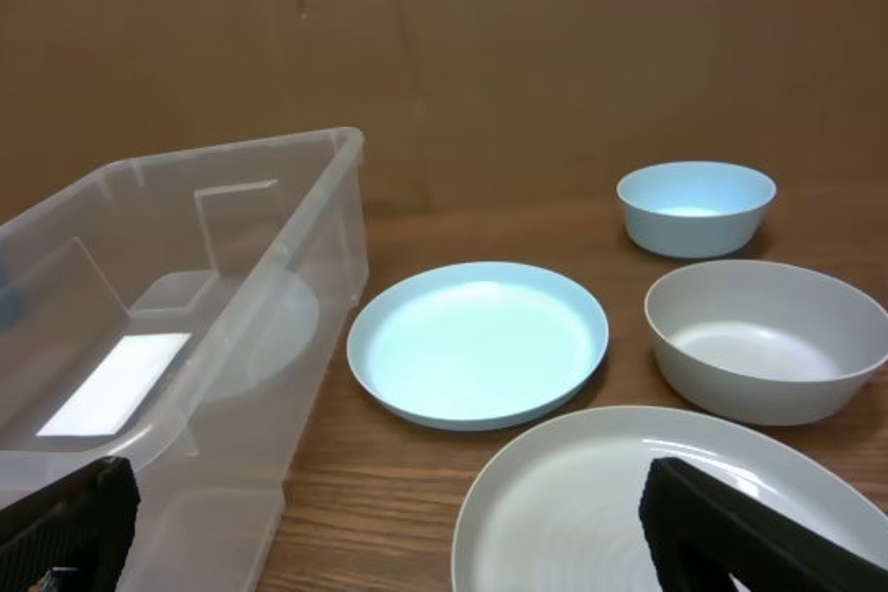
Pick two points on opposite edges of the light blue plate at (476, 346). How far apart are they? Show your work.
Physical size: about 18.5 cm
Edges: (347, 346), (605, 346)
Size in pixels = 605 - 347 = 258 px
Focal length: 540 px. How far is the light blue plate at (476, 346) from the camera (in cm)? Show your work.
Distance from the camera = focal length * physical size / size in pixels = 540 * 18.5 / 258 = 38.7 cm
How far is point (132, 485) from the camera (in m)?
0.096
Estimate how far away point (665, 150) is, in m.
0.546
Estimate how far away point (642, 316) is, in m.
0.398
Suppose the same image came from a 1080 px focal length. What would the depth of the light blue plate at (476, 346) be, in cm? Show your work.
Distance from the camera = focal length * physical size / size in pixels = 1080 * 18.5 / 258 = 77.4 cm
